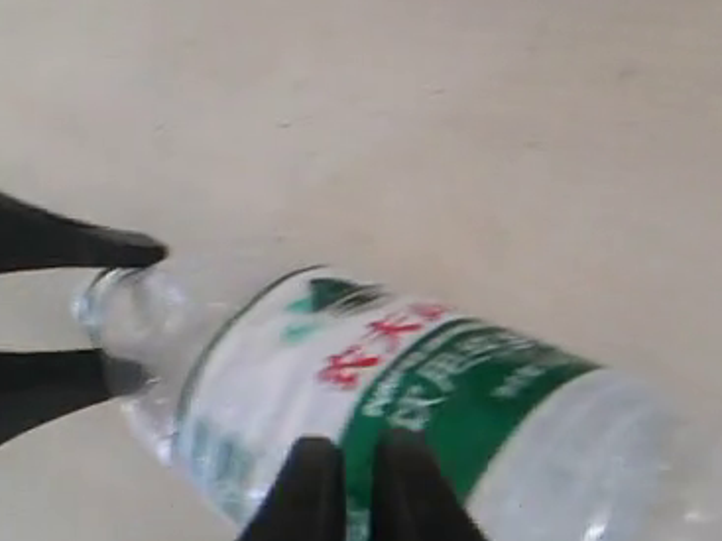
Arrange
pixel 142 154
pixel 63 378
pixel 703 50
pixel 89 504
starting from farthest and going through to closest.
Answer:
pixel 142 154 > pixel 89 504 > pixel 63 378 > pixel 703 50

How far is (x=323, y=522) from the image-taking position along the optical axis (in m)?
0.093

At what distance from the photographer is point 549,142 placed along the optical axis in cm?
27.2

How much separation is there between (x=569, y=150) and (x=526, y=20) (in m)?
0.047

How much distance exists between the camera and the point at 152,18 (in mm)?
391

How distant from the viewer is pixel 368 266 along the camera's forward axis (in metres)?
0.294

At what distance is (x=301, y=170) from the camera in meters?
0.321

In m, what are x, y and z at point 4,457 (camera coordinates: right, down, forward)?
(-0.131, 0.068, 0.359)

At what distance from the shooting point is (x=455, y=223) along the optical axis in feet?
0.923

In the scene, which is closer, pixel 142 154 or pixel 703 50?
pixel 703 50

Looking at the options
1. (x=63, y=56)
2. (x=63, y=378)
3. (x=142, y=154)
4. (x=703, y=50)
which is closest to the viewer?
(x=703, y=50)

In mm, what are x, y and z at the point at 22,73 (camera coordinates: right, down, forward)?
(-151, -88, 432)

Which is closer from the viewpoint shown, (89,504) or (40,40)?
(89,504)

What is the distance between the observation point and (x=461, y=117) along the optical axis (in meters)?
0.291

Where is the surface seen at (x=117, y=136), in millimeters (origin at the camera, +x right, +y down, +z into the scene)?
(-96, -53, 380)

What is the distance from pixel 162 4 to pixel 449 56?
0.146 metres

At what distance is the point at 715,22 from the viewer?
254 millimetres

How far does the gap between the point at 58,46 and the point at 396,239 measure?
0.701 feet

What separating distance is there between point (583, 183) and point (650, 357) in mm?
51

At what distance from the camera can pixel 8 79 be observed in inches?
17.19

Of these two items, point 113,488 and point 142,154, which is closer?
point 113,488
